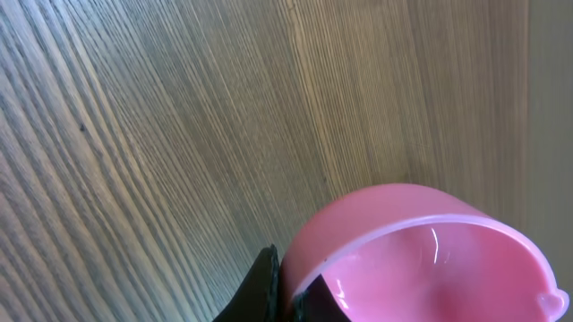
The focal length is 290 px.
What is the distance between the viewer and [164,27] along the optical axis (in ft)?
0.538

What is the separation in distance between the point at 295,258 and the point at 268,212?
0.473ft

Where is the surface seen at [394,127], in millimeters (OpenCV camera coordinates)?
(104, -33, 281)

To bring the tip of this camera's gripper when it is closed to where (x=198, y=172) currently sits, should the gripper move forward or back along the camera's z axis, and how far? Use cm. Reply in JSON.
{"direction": "forward", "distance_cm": 9.3}

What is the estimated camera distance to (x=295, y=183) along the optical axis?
22.9 centimetres

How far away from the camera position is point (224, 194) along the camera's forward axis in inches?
7.85

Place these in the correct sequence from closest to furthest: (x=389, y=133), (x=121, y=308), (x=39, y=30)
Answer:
(x=39, y=30), (x=121, y=308), (x=389, y=133)

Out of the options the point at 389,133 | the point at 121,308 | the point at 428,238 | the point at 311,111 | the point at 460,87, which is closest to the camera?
the point at 428,238

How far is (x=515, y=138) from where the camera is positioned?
16.86 inches

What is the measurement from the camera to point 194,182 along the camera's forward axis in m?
0.187

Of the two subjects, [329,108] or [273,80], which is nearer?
[273,80]

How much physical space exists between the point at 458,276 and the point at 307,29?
0.183m

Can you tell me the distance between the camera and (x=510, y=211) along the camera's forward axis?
462 mm

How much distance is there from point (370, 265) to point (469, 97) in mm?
324

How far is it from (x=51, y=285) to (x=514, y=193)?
1.891 ft

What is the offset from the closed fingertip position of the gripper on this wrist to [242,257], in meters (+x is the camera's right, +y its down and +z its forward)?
(-0.032, 0.037, 0.119)

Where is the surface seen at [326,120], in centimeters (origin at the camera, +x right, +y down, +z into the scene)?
(3.2, -3.3, 23.5)

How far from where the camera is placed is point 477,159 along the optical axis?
378 mm

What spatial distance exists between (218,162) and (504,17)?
0.401 meters

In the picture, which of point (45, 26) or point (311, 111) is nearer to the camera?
point (45, 26)

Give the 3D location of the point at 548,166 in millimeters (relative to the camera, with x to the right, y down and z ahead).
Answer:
(405, 8, 445)

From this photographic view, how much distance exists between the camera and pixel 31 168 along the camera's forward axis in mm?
144

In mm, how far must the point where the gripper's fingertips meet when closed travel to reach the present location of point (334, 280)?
23

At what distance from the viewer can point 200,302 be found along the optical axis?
0.203 metres

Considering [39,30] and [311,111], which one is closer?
[39,30]

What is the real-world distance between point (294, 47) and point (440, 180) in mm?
240

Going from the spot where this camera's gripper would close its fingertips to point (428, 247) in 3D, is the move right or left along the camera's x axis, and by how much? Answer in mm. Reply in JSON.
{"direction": "right", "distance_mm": 51}
